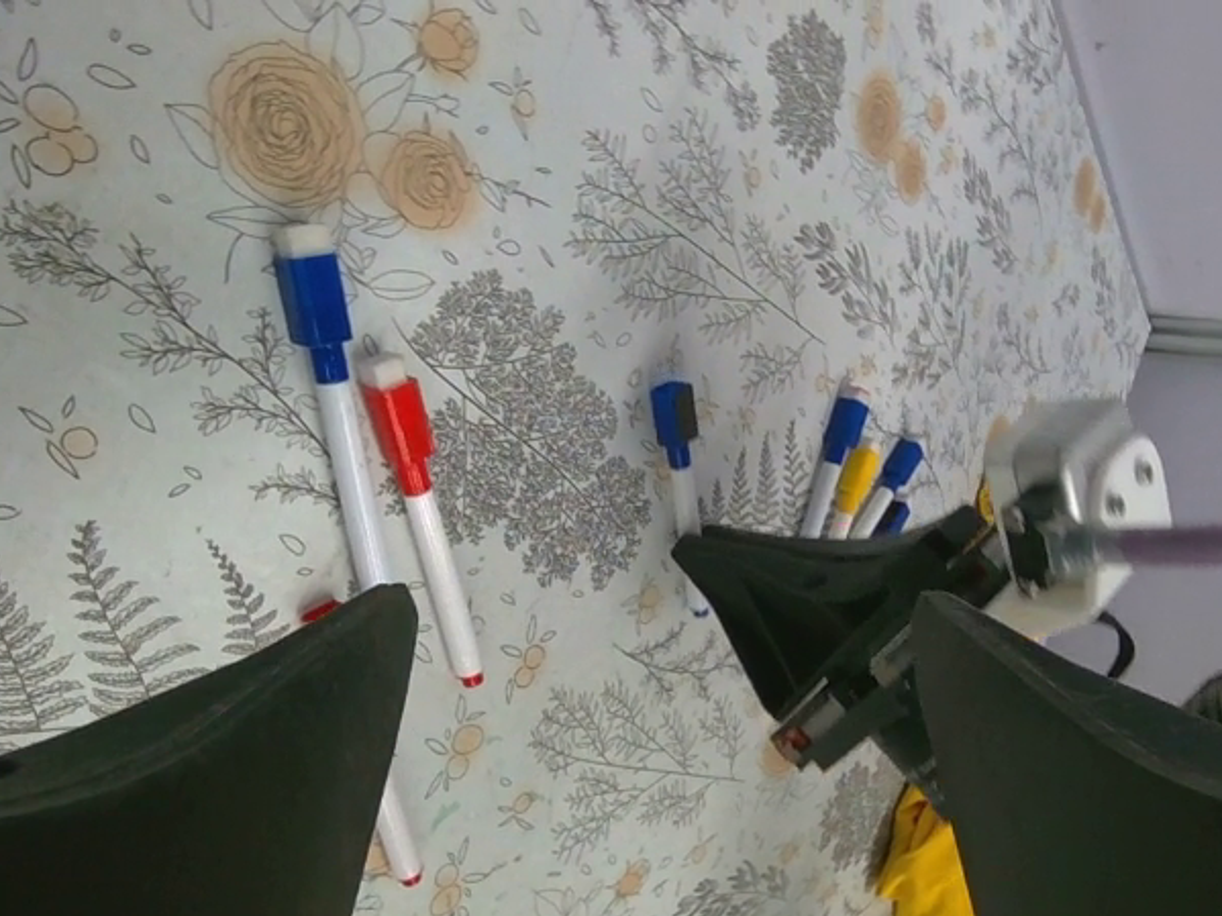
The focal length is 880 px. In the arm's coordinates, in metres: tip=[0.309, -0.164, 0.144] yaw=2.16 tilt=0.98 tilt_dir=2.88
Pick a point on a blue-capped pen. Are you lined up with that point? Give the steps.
Blue-capped pen: at (311, 296)
Where the gripper would land if lowered straight down: (289, 469)
Gap right in the picture ≈ 0.006 m
Gap up in the picture ≈ 0.047 m
Picture right, in the arm's axes = (cos(yaw), sin(yaw)) = (cos(2.16), sin(2.16)) = (-0.556, 0.831)
Picture up, in the arm's axes = (-sin(yaw), cos(yaw)) = (-0.831, -0.556)
Move = gap right * picture right + gap up * picture up = 0.006 * (-0.556, 0.831) + 0.047 * (-0.831, -0.556) = (-0.042, -0.021) m
New position = tip + move = (0.309, -0.164) + (-0.042, -0.021) = (0.267, -0.185) m
Length of the move = sqrt((-0.042)^2 + (-0.021)^2) = 0.047 m
Lined up (within 0.02 m)? 0.047 >= 0.02, so no
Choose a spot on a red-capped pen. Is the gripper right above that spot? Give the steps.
Red-capped pen: at (396, 419)
Where the gripper would land if lowered straight down: (289, 469)
Gap right in the picture ≈ 0.026 m
Gap up in the picture ≈ 0.012 m
Picture right, in the arm's axes = (cos(yaw), sin(yaw)) = (cos(2.16), sin(2.16)) = (-0.556, 0.831)
Picture up, in the arm's axes = (-sin(yaw), cos(yaw)) = (-0.831, -0.556)
Move = gap right * picture right + gap up * picture up = 0.026 * (-0.556, 0.831) + 0.012 * (-0.831, -0.556) = (-0.024, 0.015) m
New position = tip + move = (0.309, -0.164) + (-0.024, 0.015) = (0.285, -0.149) m
Length of the move = sqrt((-0.024)^2 + 0.015^2) = 0.028 m
Lined up (within 0.02 m)? 0.028 >= 0.02, so no
